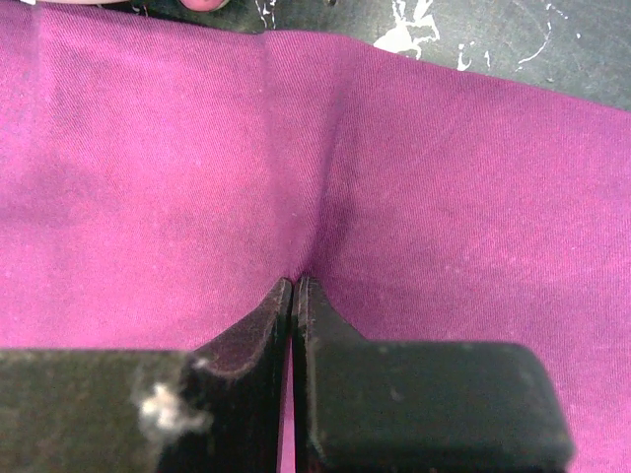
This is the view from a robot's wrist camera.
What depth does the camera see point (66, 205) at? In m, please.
0.152
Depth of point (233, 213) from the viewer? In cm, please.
14.8
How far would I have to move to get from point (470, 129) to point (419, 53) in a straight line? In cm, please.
3.0
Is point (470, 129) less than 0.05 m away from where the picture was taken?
no
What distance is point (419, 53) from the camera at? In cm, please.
12.8
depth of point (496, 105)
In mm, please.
127
